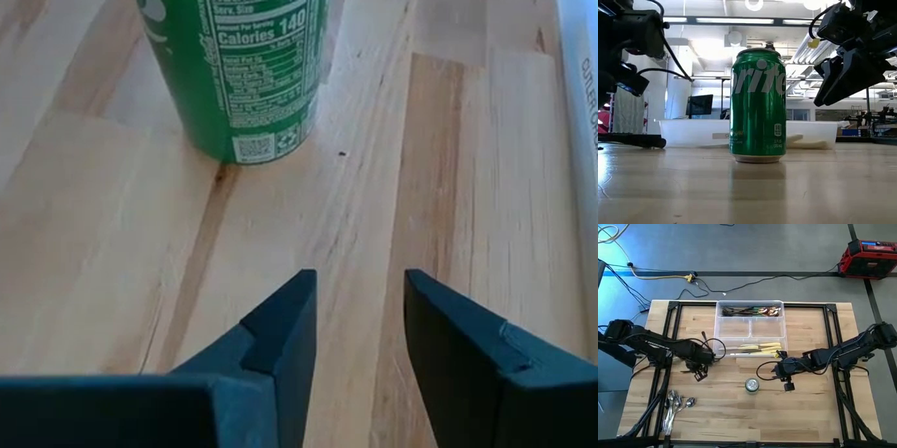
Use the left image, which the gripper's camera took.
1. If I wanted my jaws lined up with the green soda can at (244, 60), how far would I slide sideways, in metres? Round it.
Centering the tool tip on the green soda can at (244, 60) calls for a sideways translation of 0.04 metres left.
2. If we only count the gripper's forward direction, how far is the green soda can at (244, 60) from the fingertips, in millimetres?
Counting only the direction the gripper points, the green soda can at (244, 60) is ahead of the jaw tips by 44 millimetres.
